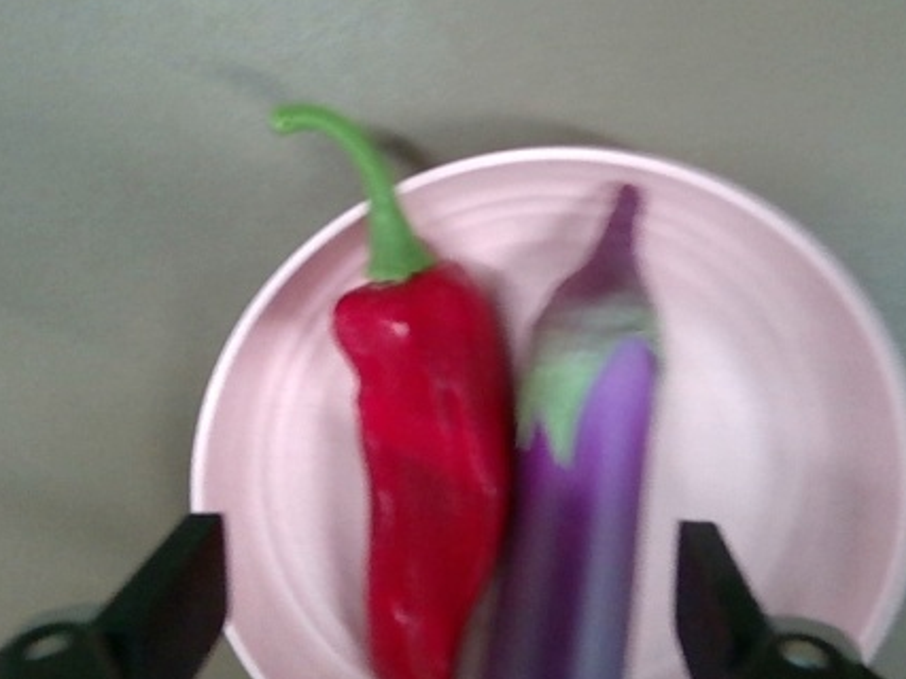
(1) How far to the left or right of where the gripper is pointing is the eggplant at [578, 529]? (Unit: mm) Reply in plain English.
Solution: The off-center distance of the eggplant at [578, 529] from the gripper centerline is 29 mm right.
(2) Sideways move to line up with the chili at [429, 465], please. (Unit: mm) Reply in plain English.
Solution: In the left-right direction, the chili at [429, 465] is displaced from the claw by 8 mm left.
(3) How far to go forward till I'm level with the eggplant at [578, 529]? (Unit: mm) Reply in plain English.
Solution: To be level with the eggplant at [578, 529], the gripper must still advance 37 mm.
